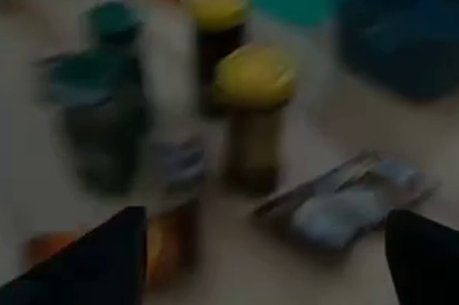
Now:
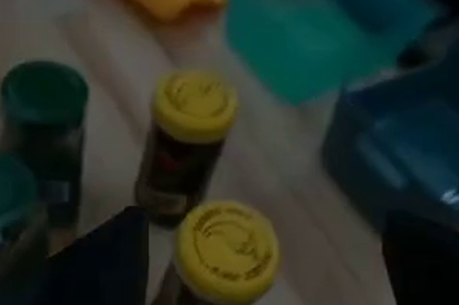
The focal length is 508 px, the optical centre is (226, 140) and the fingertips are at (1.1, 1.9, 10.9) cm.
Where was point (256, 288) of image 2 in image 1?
[282, 87]
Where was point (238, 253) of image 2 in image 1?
[266, 66]
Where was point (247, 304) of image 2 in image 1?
[280, 105]
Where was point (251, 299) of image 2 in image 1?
[283, 99]
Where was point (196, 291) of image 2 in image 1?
[241, 102]
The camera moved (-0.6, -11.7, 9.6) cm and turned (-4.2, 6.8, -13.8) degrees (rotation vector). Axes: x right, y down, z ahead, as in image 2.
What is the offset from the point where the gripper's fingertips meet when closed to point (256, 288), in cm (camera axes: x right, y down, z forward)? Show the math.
In image 1: (282, 87)
Lens distortion: small
Without the rotation = (282, 87) rotated by (4.2, -6.8, 13.8) degrees = (238, 58)
Disparity in y = 58 - 288 = -230 px
Pixels from centre = 58 - 140 = -82 px
Depth = (focal length * move down - pixels from centre * move ahead) / disparity = (508 * (-11.7) - (-82) * 9.6) / (-230) = (-5943.6 - (-787.2)) / (-230) = -5156.4 / (-230) = 22.4 cm
Right of the camera = (x - centre x) * depth / focal length = (256 - 226) * 22.4 / 508 = 1.3 cm
Down from the camera = (y - centre y) * depth / focal length = (288 - 140) * 22.4 / 508 = 6.5 cm
From the fingertips = (right, down, depth) - fingertips = (1.3, 6.5, 22.4) - (1.1, 1.9, 10.9) = (0.2, 4.6, 11.5) cm
Between the fingers? no
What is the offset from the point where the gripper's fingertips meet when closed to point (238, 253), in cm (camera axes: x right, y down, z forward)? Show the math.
In image 1: (266, 66)
Lens distortion: small
Without the rotation = (266, 66) rotated by (4.2, -6.8, 13.8) degrees = (227, 33)
Disparity in y = 33 - 253 = -220 px
Pixels from centre = 33 - 140 = -107 px
Depth = (focal length * move down - pixels from centre * move ahead) / disparity = (508 * (-11.7) - (-107) * 9.6) / (-220) = (-5943.6 - (-1027.2)) / (-220) = -4916.4 / (-220) = 22.3 cm
Right of the camera = (x - centre x) * depth / focal length = (238 - 226) * 22.3 / 508 = 0.5 cm
Down from the camera = (y - centre y) * depth / focal length = (253 - 140) * 22.3 / 508 = 5.0 cm
From the fingertips = (right, down, depth) - fingertips = (0.5, 5.0, 22.3) - (1.1, 1.9, 10.9) = (-0.6, 3.1, 11.4) cm
Between the fingers? no
